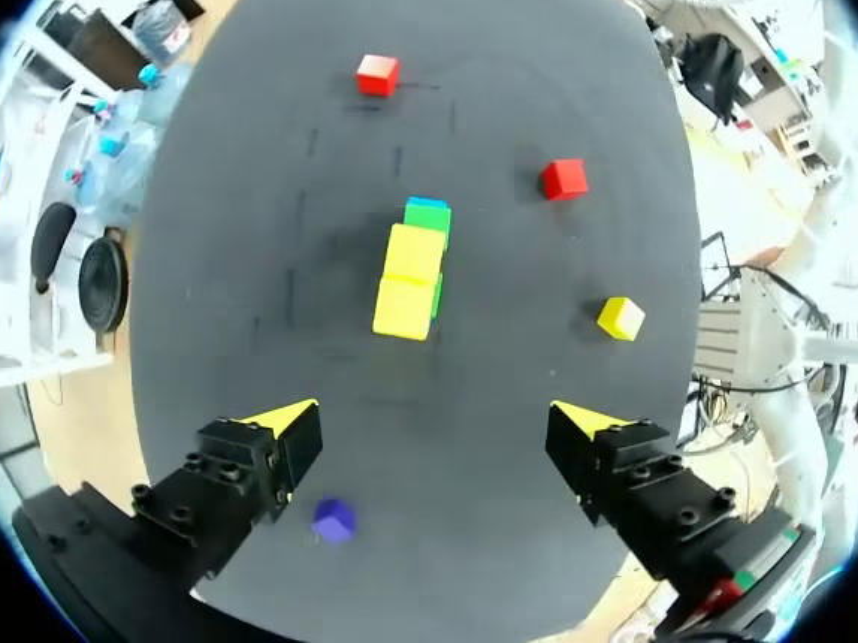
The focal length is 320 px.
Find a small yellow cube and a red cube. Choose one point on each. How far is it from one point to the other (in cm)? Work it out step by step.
Small yellow cube: at (413, 254), depth: about 17.6 cm
Red cube: at (377, 74), depth: about 23.5 cm
Offset in the image plane: about 18.2 cm
Depth offset = 23.5 - 17.6 = 5.9 cm
Distance = sqrt(offset in the image plane^2 + depth offset^2) = sqrt(18.2^2 + 5.9^2) = 19.1 cm
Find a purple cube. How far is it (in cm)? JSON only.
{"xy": [334, 522], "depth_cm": 22.0}
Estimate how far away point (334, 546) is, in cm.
24.6
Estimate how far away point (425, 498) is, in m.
0.258
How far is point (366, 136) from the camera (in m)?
0.264
